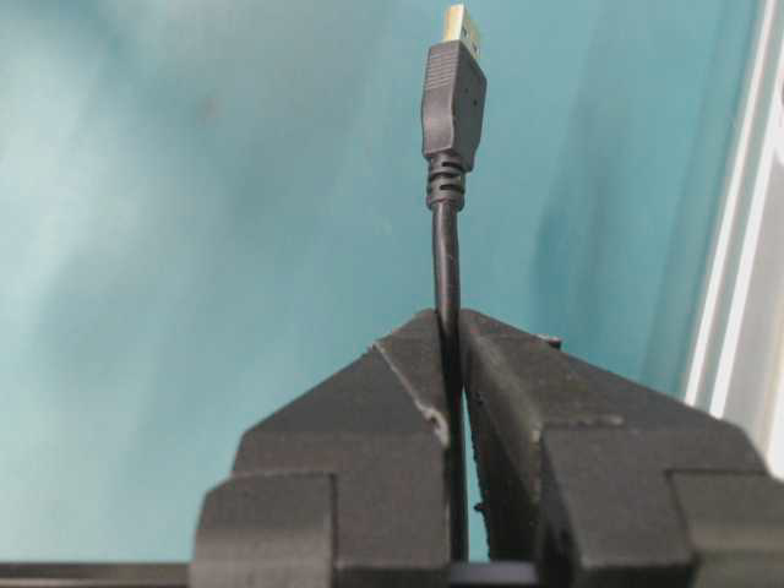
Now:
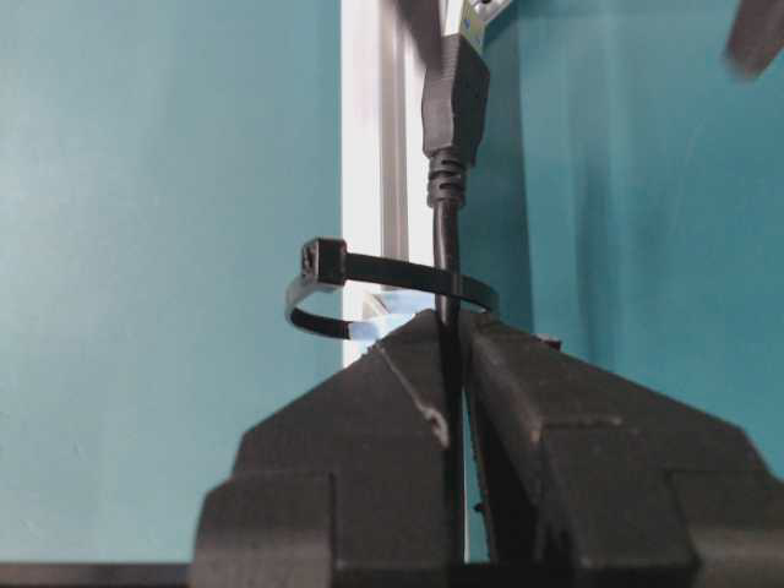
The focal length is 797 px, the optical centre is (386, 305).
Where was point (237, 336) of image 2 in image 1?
[614, 113]
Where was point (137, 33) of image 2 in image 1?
out of view
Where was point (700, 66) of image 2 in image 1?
out of view
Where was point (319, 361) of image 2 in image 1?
[687, 156]
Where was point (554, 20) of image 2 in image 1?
out of view
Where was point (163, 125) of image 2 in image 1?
out of view
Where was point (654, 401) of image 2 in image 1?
on the gripper
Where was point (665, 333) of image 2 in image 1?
out of view
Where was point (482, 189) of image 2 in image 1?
out of view
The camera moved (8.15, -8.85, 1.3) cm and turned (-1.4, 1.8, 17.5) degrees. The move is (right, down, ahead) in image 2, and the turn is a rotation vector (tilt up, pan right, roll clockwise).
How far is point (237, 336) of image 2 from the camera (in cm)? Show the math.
Same point in image 1: (614, 113)
Lens distortion: small
Corrected for the turn = (614, 113) rotated by (1.4, -1.8, -17.5) degrees = (518, 38)
Shift in y = 38 - 336 = -298 px
Pixels from centre = 38 - 305 = -267 px
Depth = (focal length × move down - pixels from centre × move ahead) / shift = (797 × (-8.85) - (-267) × 1.3) / (-298) = (-7053.45 - (-347.1)) / (-298) = -6706.35 / (-298) = 22.5 cm
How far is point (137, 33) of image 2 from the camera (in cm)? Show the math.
Same point in image 1: out of view, so can't triangulate
Depth by eye ≈ 24.8 cm
